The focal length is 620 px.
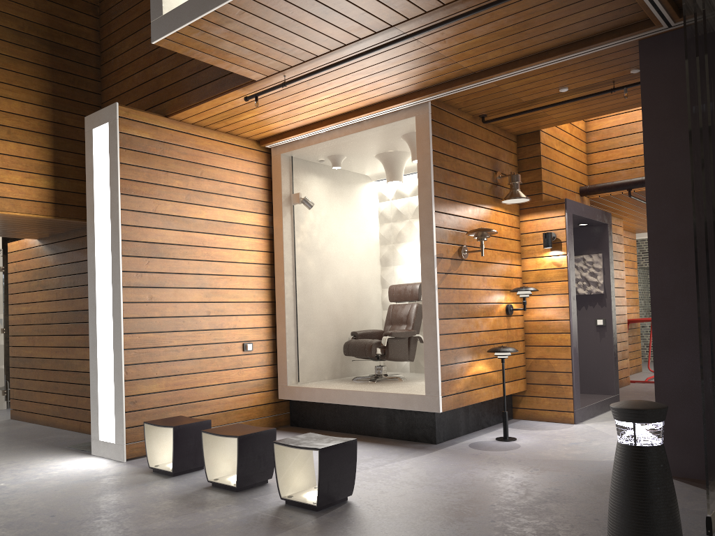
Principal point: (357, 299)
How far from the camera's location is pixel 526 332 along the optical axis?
21.7 feet

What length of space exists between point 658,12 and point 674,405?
8.42ft

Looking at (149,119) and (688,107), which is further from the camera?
(149,119)

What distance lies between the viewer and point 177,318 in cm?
570

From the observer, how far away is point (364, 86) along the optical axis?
16.7 feet

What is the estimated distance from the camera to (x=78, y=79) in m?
6.30

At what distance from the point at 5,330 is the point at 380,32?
8.25m

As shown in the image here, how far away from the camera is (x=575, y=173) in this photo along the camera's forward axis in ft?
23.8

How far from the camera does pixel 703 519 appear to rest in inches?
133

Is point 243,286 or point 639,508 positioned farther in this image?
point 243,286

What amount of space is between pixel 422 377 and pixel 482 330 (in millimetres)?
1192

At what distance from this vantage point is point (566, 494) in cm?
391

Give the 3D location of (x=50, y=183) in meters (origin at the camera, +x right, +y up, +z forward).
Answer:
(-2.99, 1.12, 6.03)

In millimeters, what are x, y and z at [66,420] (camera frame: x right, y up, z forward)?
(-3268, -1367, 6950)

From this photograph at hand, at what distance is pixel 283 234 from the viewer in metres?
6.53

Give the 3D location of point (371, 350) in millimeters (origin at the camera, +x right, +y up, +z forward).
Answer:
(142, -542, 6468)

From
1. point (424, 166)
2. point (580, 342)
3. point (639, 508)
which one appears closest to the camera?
point (639, 508)

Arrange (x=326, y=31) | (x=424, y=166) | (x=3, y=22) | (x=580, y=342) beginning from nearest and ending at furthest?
1. (x=326, y=31)
2. (x=424, y=166)
3. (x=3, y=22)
4. (x=580, y=342)

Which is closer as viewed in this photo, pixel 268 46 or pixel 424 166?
pixel 268 46

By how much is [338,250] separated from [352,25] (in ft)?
11.2

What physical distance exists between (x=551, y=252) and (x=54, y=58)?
538cm

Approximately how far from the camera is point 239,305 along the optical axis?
626 cm

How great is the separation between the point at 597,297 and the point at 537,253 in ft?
4.52
